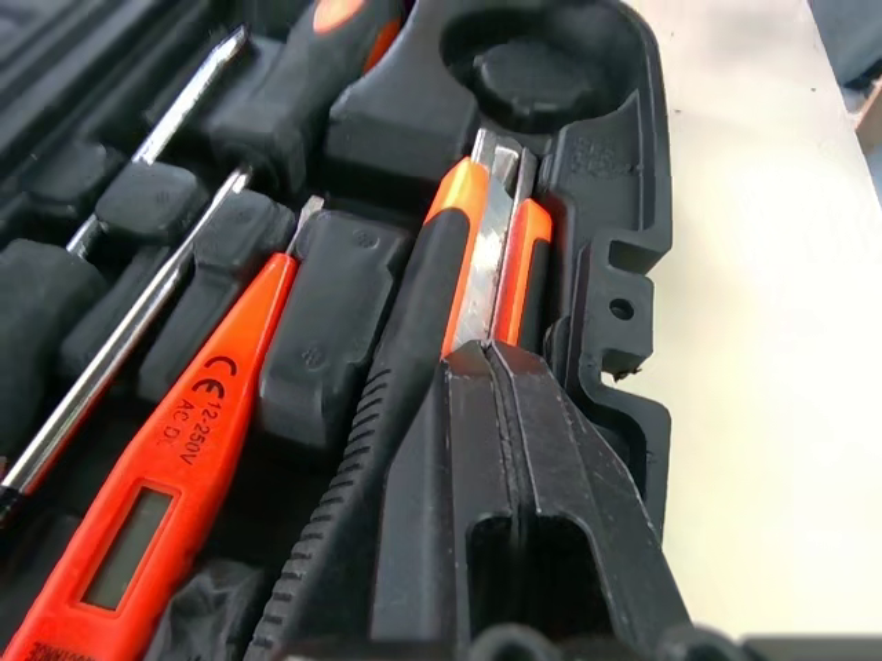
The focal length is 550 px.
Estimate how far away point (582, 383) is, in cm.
9.5
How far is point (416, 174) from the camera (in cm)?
13.0
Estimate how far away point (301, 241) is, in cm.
11.0
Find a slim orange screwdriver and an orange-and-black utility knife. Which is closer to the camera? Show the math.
Slim orange screwdriver: at (172, 456), depth ≈ 8.6 cm
Orange-and-black utility knife: at (476, 260), depth ≈ 11.0 cm
Depths: 8.6 < 11.0
Closer to the camera: slim orange screwdriver
